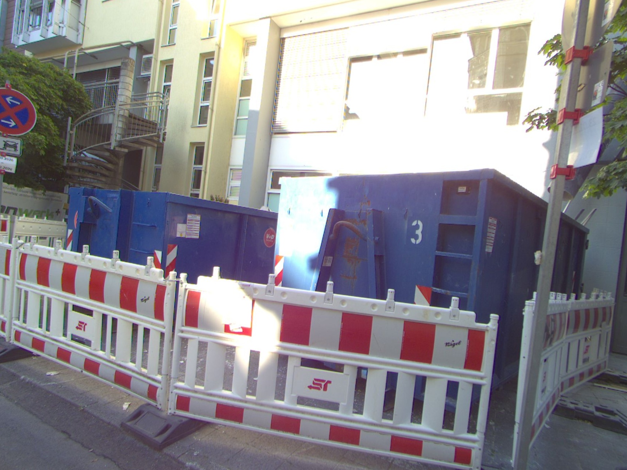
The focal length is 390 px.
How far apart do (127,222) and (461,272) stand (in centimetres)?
390

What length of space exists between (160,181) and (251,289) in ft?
29.3

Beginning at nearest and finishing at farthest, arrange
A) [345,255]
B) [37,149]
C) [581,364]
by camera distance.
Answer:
[345,255], [581,364], [37,149]

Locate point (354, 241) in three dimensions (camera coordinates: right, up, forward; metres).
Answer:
(0.40, -0.07, 3.88)

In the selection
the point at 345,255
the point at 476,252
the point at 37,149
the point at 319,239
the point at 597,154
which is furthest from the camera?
the point at 37,149

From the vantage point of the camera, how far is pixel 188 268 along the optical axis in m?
4.72

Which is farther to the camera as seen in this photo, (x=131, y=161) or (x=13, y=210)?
(x=131, y=161)

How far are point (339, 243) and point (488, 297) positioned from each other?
4.78 ft

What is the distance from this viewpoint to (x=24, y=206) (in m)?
10.4

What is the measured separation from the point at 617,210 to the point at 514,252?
5.30 metres

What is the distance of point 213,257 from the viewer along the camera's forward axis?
5143 mm

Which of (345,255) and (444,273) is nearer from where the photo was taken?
(444,273)

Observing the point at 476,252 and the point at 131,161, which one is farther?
the point at 131,161

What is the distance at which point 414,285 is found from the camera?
11.3 ft

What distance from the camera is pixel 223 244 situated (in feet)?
17.2

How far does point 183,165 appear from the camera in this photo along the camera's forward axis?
12747mm

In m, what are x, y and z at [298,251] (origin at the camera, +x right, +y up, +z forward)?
(-0.18, -0.18, 4.38)

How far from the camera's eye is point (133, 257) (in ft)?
15.5

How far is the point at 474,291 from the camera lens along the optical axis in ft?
10.2

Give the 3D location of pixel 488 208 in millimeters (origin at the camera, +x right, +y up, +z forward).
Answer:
(1366, 202, 3098)

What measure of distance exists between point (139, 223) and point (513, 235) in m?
4.16

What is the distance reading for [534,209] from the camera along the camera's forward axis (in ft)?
14.4

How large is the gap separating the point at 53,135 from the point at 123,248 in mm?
7762
